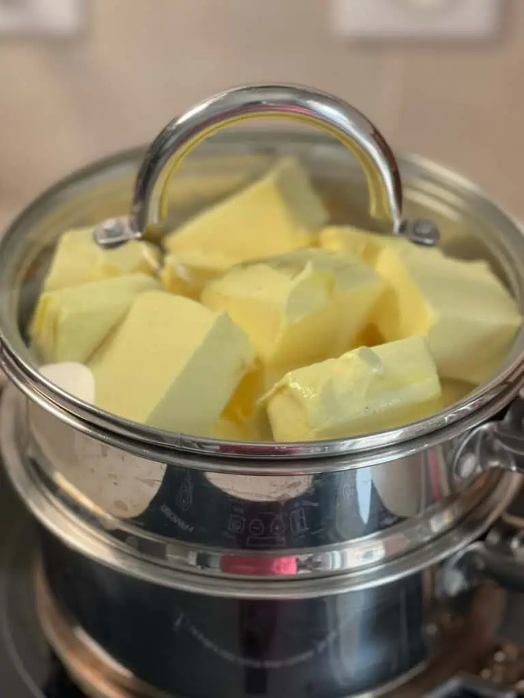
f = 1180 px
Report the depth value at the point at x=220, y=215. Report lengths in cm.
43.6cm.
How far is the yellow butter chunk seen at x=298, y=305 from me, looking through this camera? Report lengths in cm.
37.8cm.
From where this photo was taken, how far away is the screw on lid handle? Report lengths in cm.
37.7cm.
I'd like the distance from the camera to the point at x=63, y=452. Report lengths in cm.
38.2cm.
Checking: how far is the point at x=522, y=429 from my camera right now? Report lengths in cm.
37.4cm.
What distance separates the point at x=228, y=112 from the camera? Report lengths in cm.
37.6cm.
Not the pixel distance, the real one: how far is the point at x=220, y=215 from the screw on lid handle seen at x=265, y=108? Report lengths in cm.
6.7cm.
